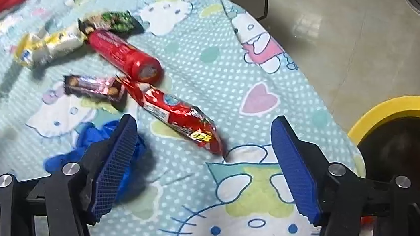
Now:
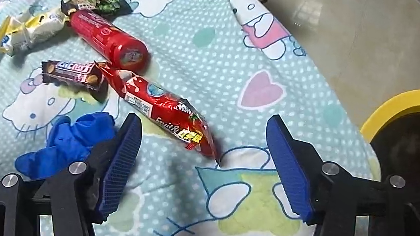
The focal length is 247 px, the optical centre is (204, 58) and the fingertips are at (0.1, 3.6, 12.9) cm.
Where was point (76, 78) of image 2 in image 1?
[98, 90]
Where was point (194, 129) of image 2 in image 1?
[205, 130]
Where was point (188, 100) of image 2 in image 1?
[198, 108]
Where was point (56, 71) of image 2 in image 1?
[79, 84]
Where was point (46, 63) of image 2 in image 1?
[69, 77]
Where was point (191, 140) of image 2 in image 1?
[202, 140]
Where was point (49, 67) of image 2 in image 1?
[71, 80]
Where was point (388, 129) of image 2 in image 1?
[378, 132]
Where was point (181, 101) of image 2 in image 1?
[193, 108]
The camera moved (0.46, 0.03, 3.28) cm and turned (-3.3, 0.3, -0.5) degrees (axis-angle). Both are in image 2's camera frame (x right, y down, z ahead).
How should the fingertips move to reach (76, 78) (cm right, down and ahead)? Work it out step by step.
Same point in image 1: (98, 90)
Lens distortion: too large to triangulate
Depth ≈ 18.2 cm
Right of the camera ≈ -10.4 cm
Down from the camera ≈ 1.6 cm
Offset = (right, down, depth) − fingertips = (-10.4, 1.6, 18.2) − (0.1, 3.6, 12.9) = (-10.5, -2.0, 5.3) cm
Would the fingertips close on that exact spot? no
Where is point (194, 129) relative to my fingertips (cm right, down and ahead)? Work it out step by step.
Same point in image 1: (205, 130)
Lens distortion: small
Corrected for the turn = (205, 130) rotated by (3.3, -0.3, 0.5) degrees = (203, 115)
Parallax in y = 115 − 129 = -14 px
Pixels from centre = 115 − 58 = 57 px
Depth = (focal length × move down − pixels from centre × move ahead) ÷ parallax = (247 × 0.03 − 57 × 3.28) ÷ (-14) = (7.41 − 186.96) ÷ (-14) = -179.55 ÷ (-14) = 12.8 cm
Right of the camera = (x − centre x) × depth ÷ focal length = (194 − 204) × 12.8 ÷ 247 = -0.5 cm
Down from the camera = (y − centre y) × depth ÷ focal length = (129 − 58) × 12.8 ÷ 247 = 3.7 cm
Offset = (right, down, depth) − fingertips = (-0.5, 3.7, 12.8) − (0.1, 3.6, 12.9) = (-0.6, 0.1, -0.1) cm
Would the fingertips close on that exact spot? yes
